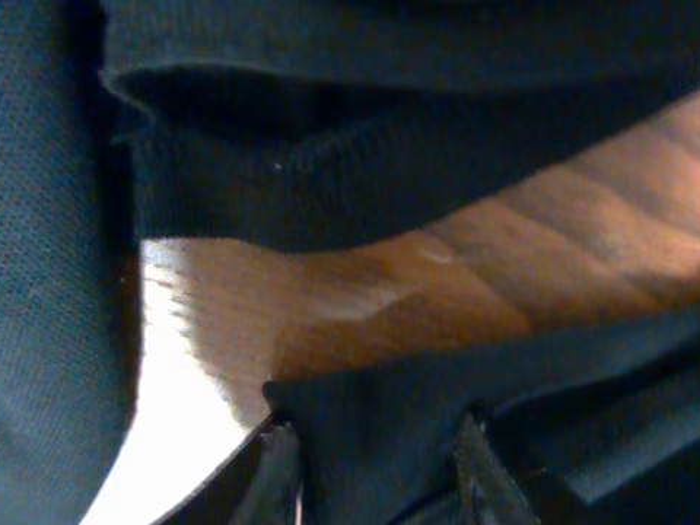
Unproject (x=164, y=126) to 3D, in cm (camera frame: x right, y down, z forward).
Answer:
(-2.7, -2.0, 7.1)

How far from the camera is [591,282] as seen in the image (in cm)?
9.2

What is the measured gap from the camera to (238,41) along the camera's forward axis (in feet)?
0.201

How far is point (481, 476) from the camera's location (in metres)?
0.074

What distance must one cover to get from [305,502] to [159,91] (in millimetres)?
83

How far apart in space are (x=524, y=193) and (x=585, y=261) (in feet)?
0.065

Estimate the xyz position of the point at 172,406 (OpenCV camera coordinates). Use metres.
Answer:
(-0.036, 0.029, 0.099)

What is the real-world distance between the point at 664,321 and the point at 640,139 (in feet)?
0.120

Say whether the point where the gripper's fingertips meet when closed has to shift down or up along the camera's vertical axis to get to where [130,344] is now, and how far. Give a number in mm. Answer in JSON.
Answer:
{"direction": "up", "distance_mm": 18}

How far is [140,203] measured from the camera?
7.9 cm

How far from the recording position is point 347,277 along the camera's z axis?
0.091 m

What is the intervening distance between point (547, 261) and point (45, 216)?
0.280 feet

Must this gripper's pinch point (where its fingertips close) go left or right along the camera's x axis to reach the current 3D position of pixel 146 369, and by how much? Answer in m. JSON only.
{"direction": "left", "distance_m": 0.046}

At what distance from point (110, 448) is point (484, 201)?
0.087 meters

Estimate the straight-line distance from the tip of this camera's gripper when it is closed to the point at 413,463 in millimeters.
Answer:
11

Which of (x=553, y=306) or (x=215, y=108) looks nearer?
(x=215, y=108)

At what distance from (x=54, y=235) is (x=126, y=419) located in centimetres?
4.3

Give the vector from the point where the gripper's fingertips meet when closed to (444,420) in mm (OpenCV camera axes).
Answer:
(14, -1, 1)

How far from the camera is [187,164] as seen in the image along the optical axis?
0.243 feet

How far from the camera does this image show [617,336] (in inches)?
3.58

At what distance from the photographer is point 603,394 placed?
0.096 m

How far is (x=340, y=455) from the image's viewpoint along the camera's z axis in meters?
0.096

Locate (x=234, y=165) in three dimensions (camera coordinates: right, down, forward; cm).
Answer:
(-1.7, -1.4, 7.2)

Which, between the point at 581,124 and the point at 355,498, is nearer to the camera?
the point at 581,124
